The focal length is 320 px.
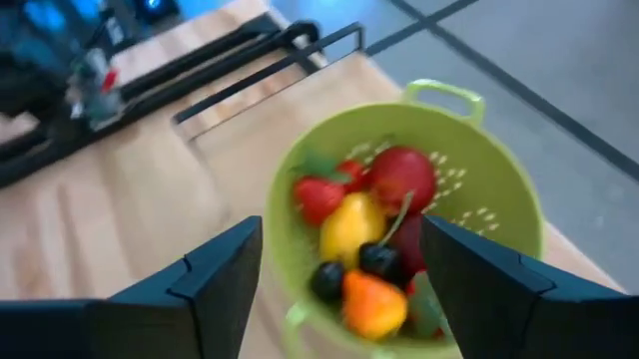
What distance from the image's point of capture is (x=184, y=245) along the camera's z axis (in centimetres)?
41.1

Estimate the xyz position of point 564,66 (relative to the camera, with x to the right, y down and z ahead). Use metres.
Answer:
(1.210, -0.554, 1.582)

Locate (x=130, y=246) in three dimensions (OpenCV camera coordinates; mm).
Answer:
(-242, 87, 417)

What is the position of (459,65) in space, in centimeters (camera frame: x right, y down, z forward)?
(72.4, -58.2, 165.6)

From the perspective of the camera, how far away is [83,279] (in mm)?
402

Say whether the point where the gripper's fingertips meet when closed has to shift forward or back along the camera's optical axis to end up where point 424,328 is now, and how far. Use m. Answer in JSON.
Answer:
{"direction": "forward", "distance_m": 0.048}

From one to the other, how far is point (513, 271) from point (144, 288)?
75 millimetres

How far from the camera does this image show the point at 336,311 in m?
0.172

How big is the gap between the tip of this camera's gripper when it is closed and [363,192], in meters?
0.109

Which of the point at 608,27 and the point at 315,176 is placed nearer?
the point at 315,176

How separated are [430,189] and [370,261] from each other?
0.065m

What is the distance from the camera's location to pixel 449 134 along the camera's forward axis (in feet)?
0.684

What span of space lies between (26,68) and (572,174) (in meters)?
1.668

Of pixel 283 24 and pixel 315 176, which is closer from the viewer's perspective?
pixel 315 176

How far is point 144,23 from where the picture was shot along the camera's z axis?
1897 mm

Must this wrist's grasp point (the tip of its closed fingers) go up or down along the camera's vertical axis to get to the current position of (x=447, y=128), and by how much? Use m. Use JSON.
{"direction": "up", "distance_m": 0.051}

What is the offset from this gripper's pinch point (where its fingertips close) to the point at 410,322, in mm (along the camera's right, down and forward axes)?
(36, 53, 52)

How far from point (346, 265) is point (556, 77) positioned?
6.086ft

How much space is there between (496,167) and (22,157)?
62.3cm

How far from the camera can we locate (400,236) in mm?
190

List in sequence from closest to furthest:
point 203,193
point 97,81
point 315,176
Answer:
1. point 315,176
2. point 203,193
3. point 97,81

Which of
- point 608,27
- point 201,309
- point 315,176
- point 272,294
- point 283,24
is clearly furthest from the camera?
point 608,27

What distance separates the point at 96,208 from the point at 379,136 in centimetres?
42.2

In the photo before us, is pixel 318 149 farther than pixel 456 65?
No

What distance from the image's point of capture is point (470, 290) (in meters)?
0.083

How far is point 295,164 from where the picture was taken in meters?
0.205

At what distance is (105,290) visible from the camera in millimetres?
392
